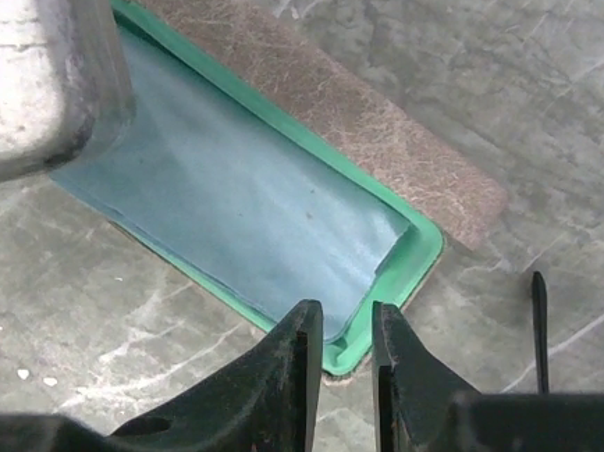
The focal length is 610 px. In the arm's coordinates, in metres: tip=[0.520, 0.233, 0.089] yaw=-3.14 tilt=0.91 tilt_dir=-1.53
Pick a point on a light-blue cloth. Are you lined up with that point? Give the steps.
Light-blue cloth: at (209, 187)
Spot straight below the gripper: (365, 299)
Gap right in the image ≈ -0.057 m
Gap up in the image ≈ 0.041 m
Image right, in the arm's axes = (cos(yaw), sin(yaw)) = (cos(-3.14), sin(-3.14)) = (-1.000, -0.002)
Image up, in the arm's axes = (-sin(yaw), cos(yaw)) = (0.002, -1.000)
Move = gap right × image right + gap up × image up = -0.057 × (-1.000, -0.002) + 0.041 × (0.002, -1.000) = (0.057, -0.041) m
New position = tip + move = (0.520, 0.233) + (0.057, -0.041) = (0.577, 0.192) m
Length of the move = √(0.057² + (-0.041)²) = 0.070 m
Lined up (within 0.02 m)? 0.070 ≥ 0.02, so no
